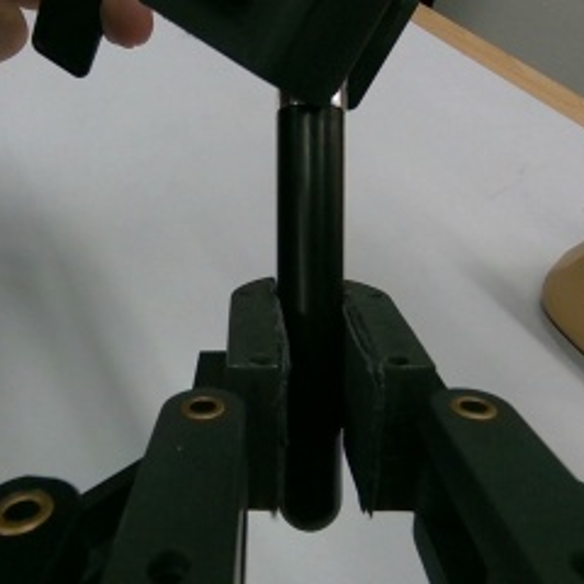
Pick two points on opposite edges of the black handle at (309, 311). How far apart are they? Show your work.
Actual size ≈ 6.8 cm
Endpoints: (307, 529), (311, 105)
Apparent size = √((311 − 307)² + (529 − 105)²) = 424 px
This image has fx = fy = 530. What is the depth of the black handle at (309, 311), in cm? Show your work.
Distance from the camera = focal length × actual size / apparent size = 530 × 6.8 / 424 = 8.5 cm
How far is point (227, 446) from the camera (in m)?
0.06
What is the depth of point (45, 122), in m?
0.32
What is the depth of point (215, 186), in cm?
30.1
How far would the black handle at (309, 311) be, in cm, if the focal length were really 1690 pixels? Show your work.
Distance from the camera = focal length × actual size / apparent size = 1690 × 6.8 / 424 = 27.1 cm
